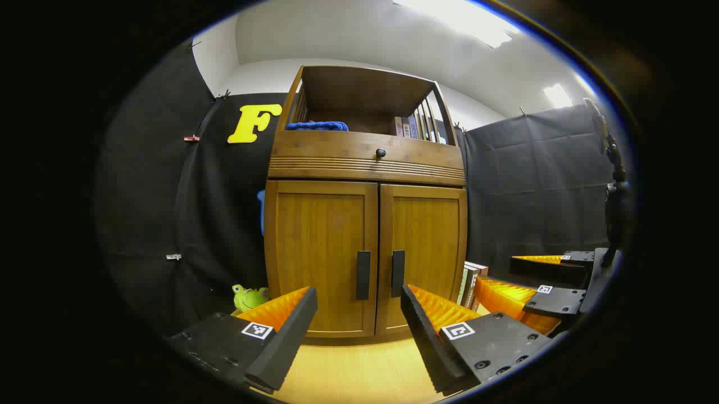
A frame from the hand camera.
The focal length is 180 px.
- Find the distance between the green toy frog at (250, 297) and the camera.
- Roughly 17 inches
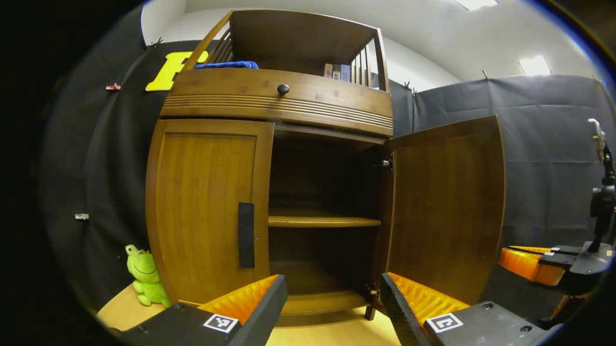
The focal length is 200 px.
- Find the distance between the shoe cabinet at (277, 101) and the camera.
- Roughly 16 inches
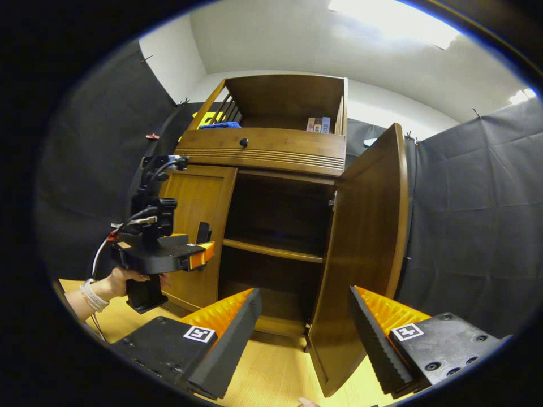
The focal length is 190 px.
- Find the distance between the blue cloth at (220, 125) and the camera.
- Roughly 24 inches
